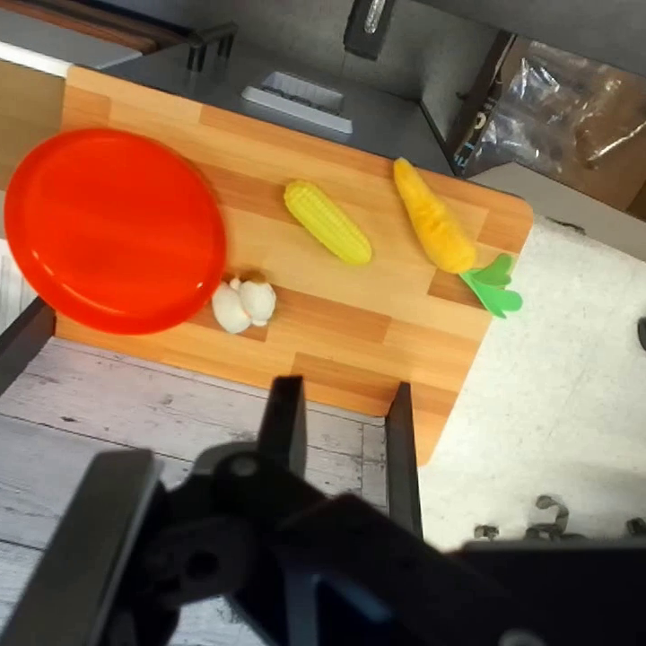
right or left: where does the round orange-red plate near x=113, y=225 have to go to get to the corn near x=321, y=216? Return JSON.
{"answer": "right"}
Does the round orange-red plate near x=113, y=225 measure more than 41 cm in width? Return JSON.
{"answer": false}
